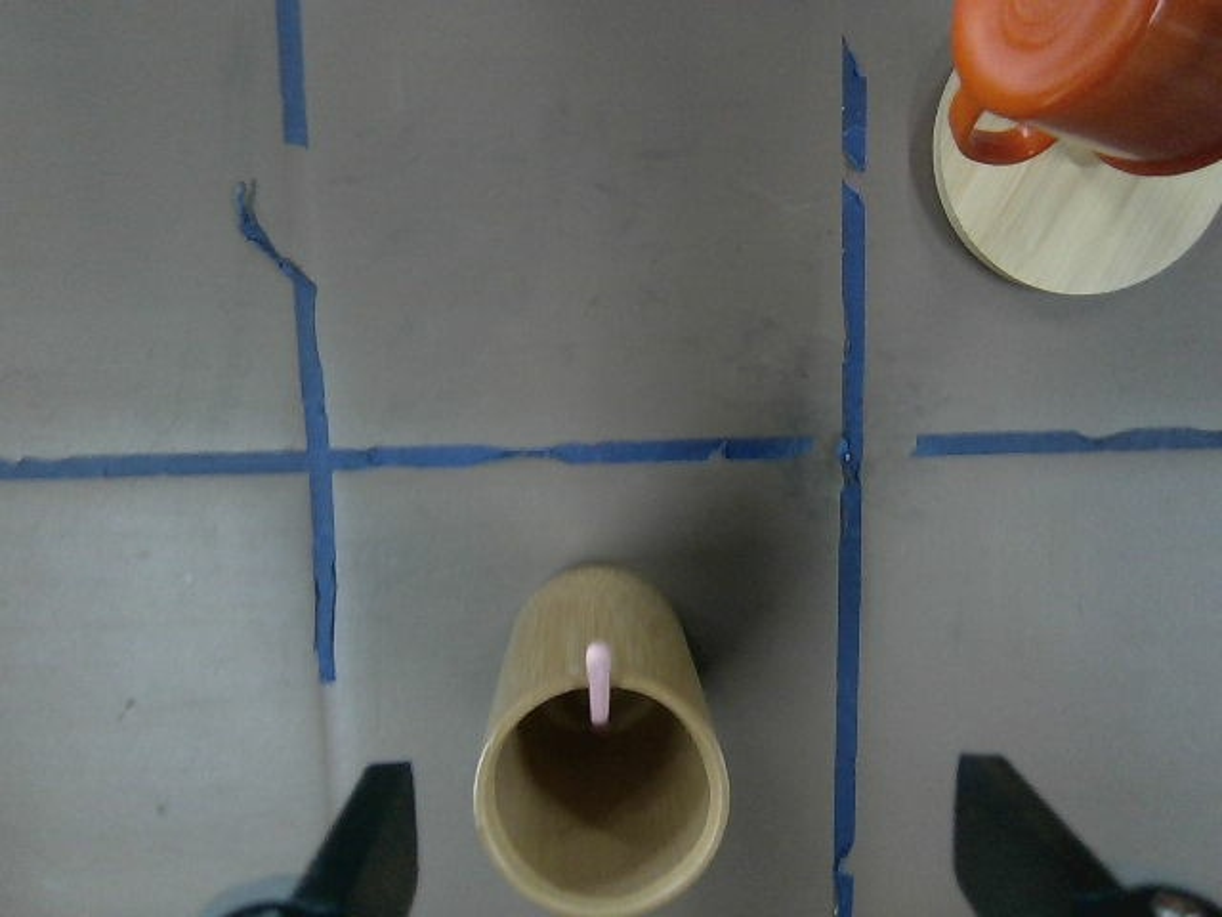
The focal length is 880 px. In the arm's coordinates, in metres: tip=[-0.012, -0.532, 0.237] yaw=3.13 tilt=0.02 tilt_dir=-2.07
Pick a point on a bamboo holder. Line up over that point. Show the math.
Bamboo holder: pixel (592, 621)
Spot straight below the gripper: (638, 550)
Error right in the picture ~ -0.019 m
Error up in the picture ~ -0.012 m
Picture right, in the arm's axes = (cos(yaw), sin(yaw)) = (cos(3.13), sin(3.13)) = (-1.000, 0.012)
Picture up, in the arm's axes = (-sin(yaw), cos(yaw)) = (-0.012, -1.000)
Move = error right * picture right + error up * picture up = -0.019 * (-1.000, 0.012) + (-0.012) * (-0.012, -1.000) = (0.019, 0.012) m
New position = tip + move = (-0.012, -0.532) + (0.019, 0.012) = (0.007, -0.520) m
Distance to move = sqrt(0.019**2 + 0.012**2) = 0.022 m
Already lined up (within 0.02 m)? 0.022 >= 0.02, so no
